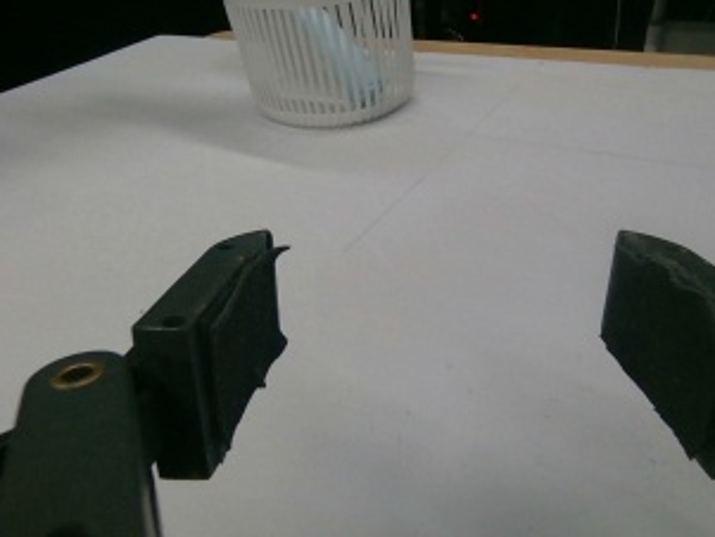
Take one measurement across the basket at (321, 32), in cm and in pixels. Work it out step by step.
Physical size: about 11.5 cm
Edges: (241, 53), (409, 39)
Apparent size = sqrt((409 - 241)^2 + (53 - 39)^2) = 169 px
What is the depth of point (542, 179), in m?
0.28
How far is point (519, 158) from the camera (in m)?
0.30
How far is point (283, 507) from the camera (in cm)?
14.9
